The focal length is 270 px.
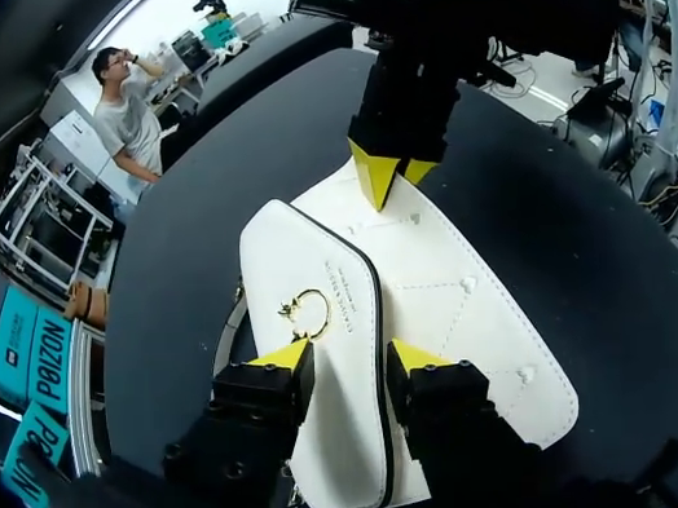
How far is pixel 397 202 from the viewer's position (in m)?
0.150

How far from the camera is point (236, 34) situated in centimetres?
304.7

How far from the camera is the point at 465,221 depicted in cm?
17.8

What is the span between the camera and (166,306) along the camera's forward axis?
29.2cm

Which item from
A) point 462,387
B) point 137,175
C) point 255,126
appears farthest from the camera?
point 137,175

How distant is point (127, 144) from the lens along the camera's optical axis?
44.85 inches

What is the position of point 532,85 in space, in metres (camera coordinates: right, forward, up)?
(1.280, 1.224, 1.119)

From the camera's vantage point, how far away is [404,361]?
0.091 metres

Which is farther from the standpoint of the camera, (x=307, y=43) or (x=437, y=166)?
(x=307, y=43)

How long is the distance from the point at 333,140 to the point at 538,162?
0.712 ft

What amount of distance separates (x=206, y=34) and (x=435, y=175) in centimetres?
480.2

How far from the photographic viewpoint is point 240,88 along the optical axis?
801 mm

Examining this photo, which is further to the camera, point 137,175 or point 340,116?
point 137,175

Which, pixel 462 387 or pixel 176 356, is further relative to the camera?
pixel 176 356

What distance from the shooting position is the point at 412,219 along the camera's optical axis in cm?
14.2

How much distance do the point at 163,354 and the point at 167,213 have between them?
10.96 inches

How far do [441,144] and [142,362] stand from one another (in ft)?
1.299

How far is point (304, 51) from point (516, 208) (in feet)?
3.161

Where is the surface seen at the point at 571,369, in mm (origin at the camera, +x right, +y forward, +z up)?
(130, 102, -67)

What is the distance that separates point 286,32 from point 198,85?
3.593 m

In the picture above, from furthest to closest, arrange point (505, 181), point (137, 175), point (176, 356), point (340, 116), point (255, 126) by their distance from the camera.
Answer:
point (137, 175) → point (255, 126) → point (340, 116) → point (176, 356) → point (505, 181)

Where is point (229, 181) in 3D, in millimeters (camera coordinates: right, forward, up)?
(-157, 360, 102)

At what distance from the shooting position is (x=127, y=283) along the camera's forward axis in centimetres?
39.1
